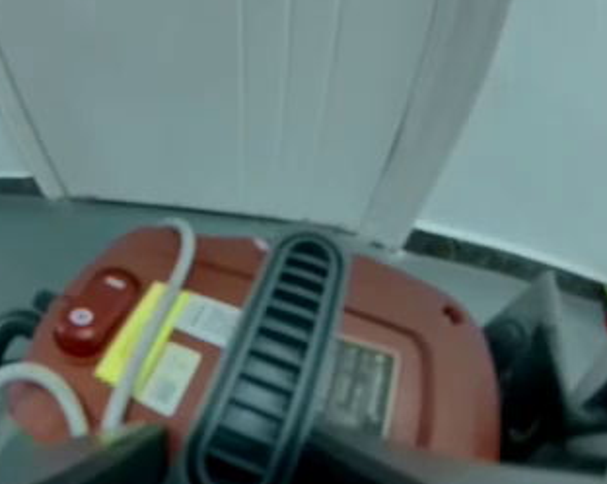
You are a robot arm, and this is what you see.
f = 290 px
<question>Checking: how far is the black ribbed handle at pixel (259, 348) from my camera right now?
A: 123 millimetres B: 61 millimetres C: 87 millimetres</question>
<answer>C</answer>
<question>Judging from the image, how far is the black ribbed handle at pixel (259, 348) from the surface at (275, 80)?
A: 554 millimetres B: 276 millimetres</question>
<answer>A</answer>
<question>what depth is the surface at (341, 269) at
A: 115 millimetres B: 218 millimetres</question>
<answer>A</answer>
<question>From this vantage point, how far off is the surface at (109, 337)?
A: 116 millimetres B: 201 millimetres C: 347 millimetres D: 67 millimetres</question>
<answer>A</answer>
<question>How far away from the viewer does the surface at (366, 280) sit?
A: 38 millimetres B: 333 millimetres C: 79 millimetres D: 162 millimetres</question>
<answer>D</answer>
